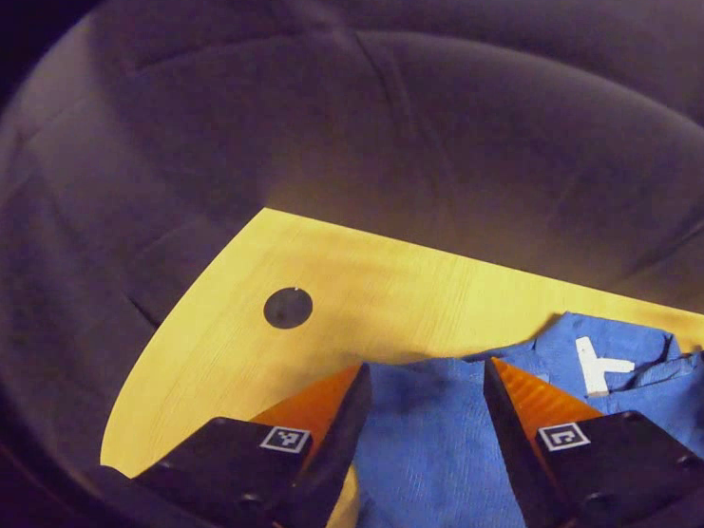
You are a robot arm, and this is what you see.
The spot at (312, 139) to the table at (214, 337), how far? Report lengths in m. Somewhere around 0.296 m.
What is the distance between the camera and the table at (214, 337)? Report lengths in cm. Approximately 35.9 cm.
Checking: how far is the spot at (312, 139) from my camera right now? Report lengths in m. I'd say 0.308 m.
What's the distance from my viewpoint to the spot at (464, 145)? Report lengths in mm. That's 232 mm.
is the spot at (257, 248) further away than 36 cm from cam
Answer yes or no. Yes
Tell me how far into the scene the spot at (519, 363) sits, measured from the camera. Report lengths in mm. Estimated at 247 mm.
